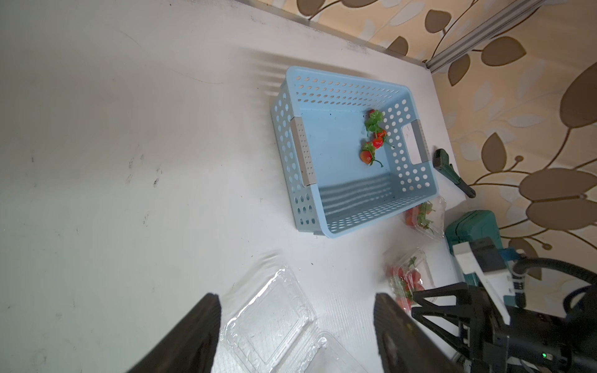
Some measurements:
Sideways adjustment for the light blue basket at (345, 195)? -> I'd say 8.7 centimeters right.
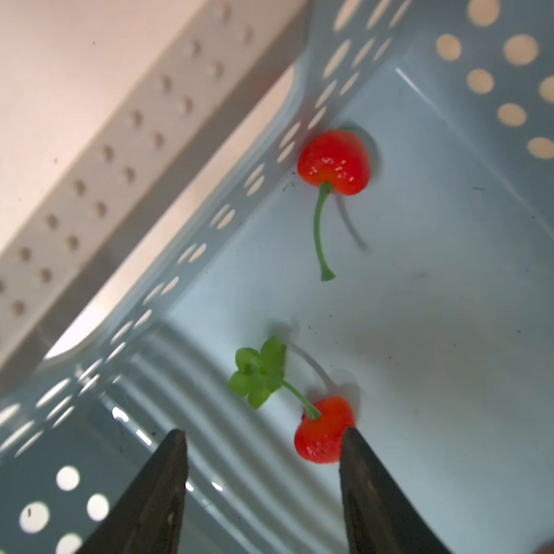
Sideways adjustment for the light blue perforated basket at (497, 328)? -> I'd say 10.5 centimeters right.
